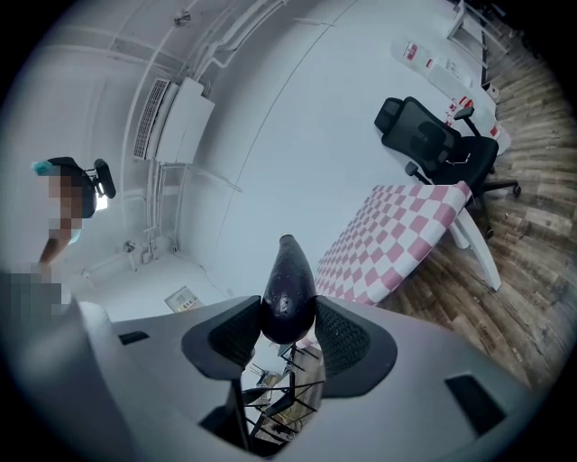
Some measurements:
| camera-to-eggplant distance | 0.3 feet. |
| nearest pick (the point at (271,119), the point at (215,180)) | The point at (271,119). |
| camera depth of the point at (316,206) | 4.5 feet. |
